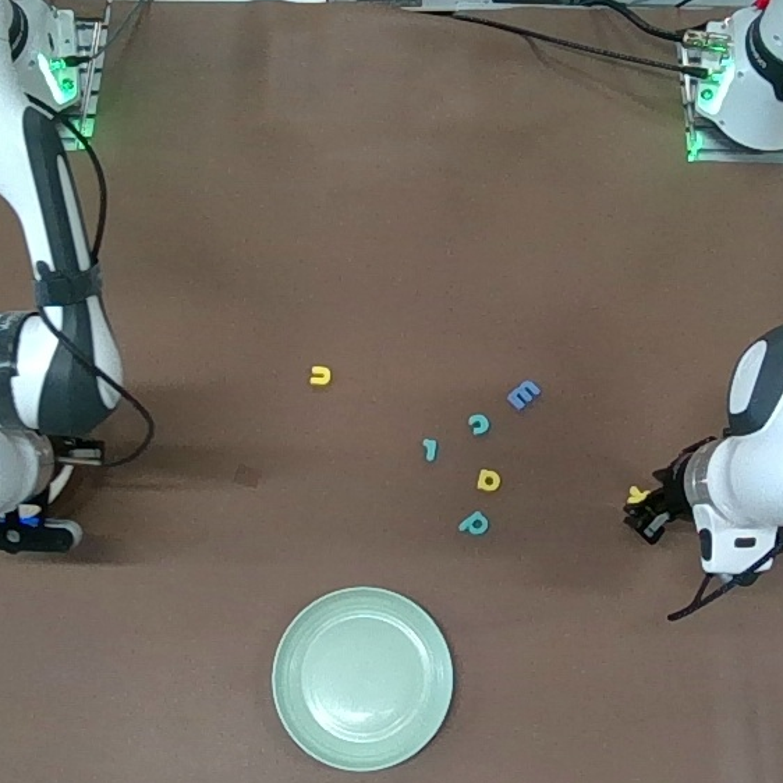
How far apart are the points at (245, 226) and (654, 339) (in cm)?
55.9
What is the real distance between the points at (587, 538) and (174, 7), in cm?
97.2
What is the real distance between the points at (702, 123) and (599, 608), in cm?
71.3
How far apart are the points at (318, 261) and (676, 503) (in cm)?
56.7
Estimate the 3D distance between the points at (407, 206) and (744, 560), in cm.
64.4
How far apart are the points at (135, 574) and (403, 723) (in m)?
0.356
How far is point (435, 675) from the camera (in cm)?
102.1
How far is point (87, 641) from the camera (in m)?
1.046
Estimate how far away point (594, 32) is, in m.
1.329
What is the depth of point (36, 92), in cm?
123.1
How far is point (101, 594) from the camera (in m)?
1.059
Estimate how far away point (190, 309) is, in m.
1.185
